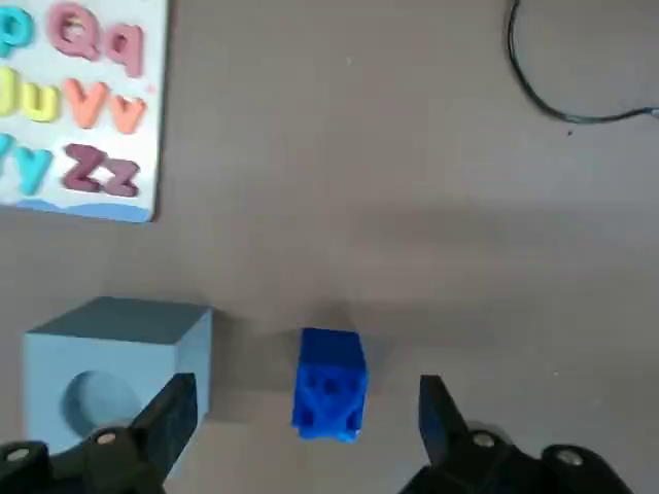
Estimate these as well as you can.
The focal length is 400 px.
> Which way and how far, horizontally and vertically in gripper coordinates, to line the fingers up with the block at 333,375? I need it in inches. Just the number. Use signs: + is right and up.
[0.3, -1.5]
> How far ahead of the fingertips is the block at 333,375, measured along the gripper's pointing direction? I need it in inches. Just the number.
3.5
